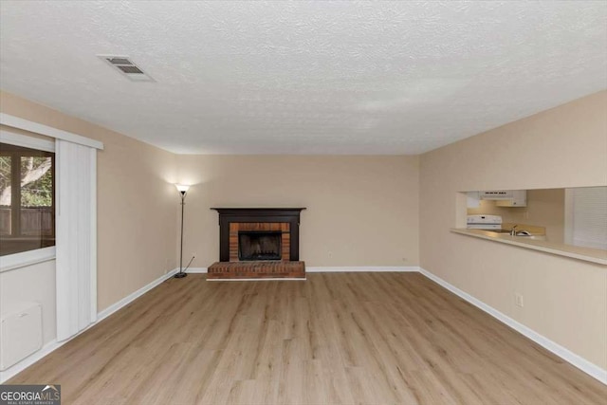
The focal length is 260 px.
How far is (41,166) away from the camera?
2.61m

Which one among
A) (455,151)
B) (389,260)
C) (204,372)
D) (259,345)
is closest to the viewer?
(204,372)

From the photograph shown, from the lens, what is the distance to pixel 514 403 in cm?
190

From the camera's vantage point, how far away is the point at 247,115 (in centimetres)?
276

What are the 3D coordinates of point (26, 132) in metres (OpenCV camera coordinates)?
(-2.63, -0.67, 2.43)

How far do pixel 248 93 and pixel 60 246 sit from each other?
253 centimetres

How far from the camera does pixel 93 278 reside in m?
3.05

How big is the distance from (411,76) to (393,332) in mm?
2620

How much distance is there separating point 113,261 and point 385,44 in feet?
13.2

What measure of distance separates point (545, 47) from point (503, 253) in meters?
2.54

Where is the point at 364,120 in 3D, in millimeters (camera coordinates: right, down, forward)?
(709, -945, 2967)

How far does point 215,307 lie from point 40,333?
1735 millimetres

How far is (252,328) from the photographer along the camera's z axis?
3.01 metres

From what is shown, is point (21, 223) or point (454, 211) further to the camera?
point (454, 211)

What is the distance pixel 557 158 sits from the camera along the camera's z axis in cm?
254

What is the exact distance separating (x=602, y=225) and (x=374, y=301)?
3360mm

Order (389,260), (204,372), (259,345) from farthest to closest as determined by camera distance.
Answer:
(389,260), (259,345), (204,372)

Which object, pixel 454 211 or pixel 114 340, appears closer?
pixel 114 340

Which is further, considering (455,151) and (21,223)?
(455,151)

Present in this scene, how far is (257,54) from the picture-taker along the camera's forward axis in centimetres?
159

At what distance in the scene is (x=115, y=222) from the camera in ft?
11.5

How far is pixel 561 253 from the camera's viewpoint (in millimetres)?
2455

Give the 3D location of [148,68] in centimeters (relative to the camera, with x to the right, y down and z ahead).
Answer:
(-107, -93, 177)
